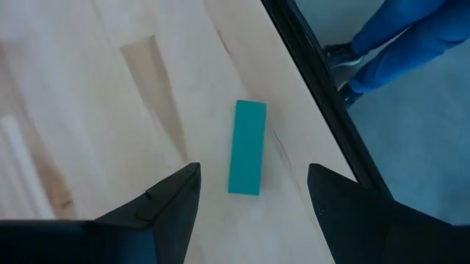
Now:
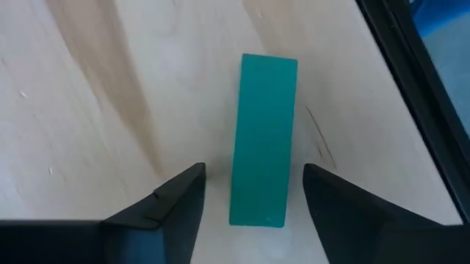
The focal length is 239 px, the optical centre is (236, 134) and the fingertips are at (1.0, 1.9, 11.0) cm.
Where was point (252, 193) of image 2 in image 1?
[241, 174]
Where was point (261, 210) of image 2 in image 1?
[246, 185]
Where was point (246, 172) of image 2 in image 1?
[238, 163]
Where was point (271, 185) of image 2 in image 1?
[251, 171]
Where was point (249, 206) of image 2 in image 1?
[239, 183]
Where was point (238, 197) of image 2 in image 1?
[233, 176]
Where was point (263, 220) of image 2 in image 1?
[247, 191]
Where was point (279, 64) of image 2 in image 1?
[256, 106]
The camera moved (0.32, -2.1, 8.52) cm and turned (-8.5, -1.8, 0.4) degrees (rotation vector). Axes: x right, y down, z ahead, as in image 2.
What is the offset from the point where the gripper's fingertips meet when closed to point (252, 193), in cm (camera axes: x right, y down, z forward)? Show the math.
Match in image 1: (241, 174)
Lens distortion: small
With the camera's turn undone = (241, 174) rotated by (8.5, 1.8, -0.4) degrees = (249, 138)
Shift in y = 138 - 193 = -55 px
Pixels from centre = 138 - 134 = 4 px
Depth = (focal length × move down - pixels from centre × move ahead) / shift = (239 × (-2.1) - 4 × 8.52) / (-55) = (-501.9 - 34.08) / (-55) = -535.98 / (-55) = 9.7 cm
Right of the camera = (x - centre x) × depth / focal length = (252 - 236) × 9.7 / 239 = 0.6 cm
Down from the camera = (y - centre y) × depth / focal length = (193 - 134) × 9.7 / 239 = 2.4 cm
Offset = (right, down, depth) - fingertips = (0.6, 2.4, 9.7) - (1.0, 1.9, 11.0) = (-0.4, 0.5, -1.3) cm
Would closing now pinch that exact spot? yes
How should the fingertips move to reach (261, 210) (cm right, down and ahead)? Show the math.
Match in image 1: (246, 185)
Lens distortion: small
With the camera's turn undone = (246, 185) rotated by (8.5, 1.8, -0.4) degrees = (253, 149)
Shift in y = 149 - 210 = -61 px
Pixels from centre = 149 - 134 = 15 px
Depth = (focal length × move down - pixels from centre × move ahead) / shift = (239 × (-2.1) - 15 × 8.52) / (-61) = (-501.9 - 127.8) / (-61) = -629.7 / (-61) = 10.3 cm
Right of the camera = (x - centre x) × depth / focal length = (261 - 236) × 10.3 / 239 = 1.1 cm
Down from the camera = (y - centre y) × depth / focal length = (210 - 134) × 10.3 / 239 = 3.3 cm
Offset = (right, down, depth) - fingertips = (1.1, 3.3, 10.3) - (1.0, 1.9, 11.0) = (0.1, 1.4, -0.7) cm
Would closing now pinch that exact spot? maybe
